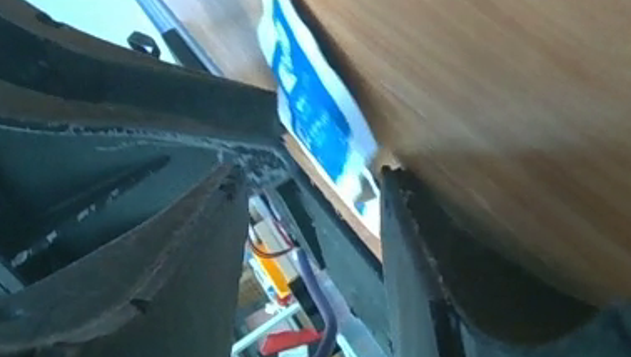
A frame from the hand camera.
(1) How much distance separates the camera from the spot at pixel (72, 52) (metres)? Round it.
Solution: 0.21 m
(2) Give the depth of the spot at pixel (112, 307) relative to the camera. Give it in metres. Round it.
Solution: 0.08 m
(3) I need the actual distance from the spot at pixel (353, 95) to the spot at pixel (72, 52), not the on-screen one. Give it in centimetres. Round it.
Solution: 11 cm
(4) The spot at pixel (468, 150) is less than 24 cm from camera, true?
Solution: Yes
